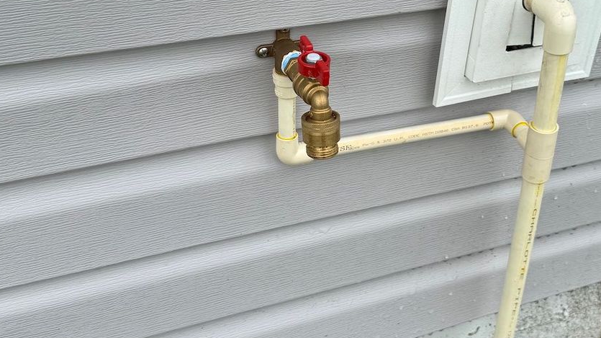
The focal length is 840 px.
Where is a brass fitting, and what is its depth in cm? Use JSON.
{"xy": [309, 94], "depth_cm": 66.8}
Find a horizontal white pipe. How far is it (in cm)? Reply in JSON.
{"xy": [380, 137], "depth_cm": 79.0}
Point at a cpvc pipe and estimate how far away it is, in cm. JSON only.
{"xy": [523, 220], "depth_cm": 88.0}
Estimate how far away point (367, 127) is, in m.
0.811
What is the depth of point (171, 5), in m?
0.672
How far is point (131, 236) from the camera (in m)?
0.787
